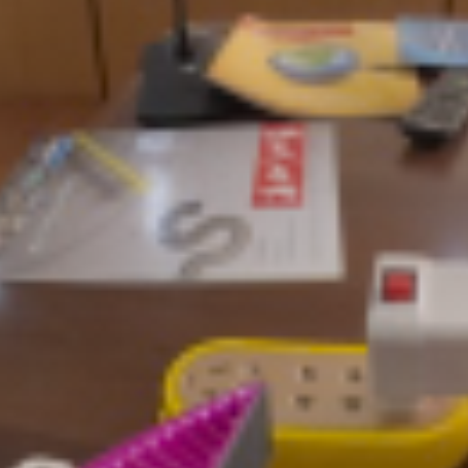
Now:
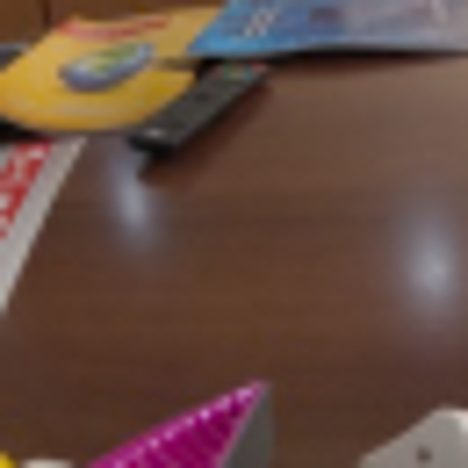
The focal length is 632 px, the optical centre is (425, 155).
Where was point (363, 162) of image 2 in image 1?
out of view
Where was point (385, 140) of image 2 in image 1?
out of view
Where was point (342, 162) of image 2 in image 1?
out of view
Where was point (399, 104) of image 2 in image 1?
out of view
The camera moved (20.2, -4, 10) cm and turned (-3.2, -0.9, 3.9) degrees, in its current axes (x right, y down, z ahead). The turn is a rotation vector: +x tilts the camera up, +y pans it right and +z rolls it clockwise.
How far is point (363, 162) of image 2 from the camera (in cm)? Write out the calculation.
Same point in image 1: out of view, so can't triangulate
Depth by eye ≈ 42.5 cm
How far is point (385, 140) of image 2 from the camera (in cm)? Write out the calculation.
Same point in image 1: out of view, so can't triangulate
Depth by eye ≈ 44.9 cm
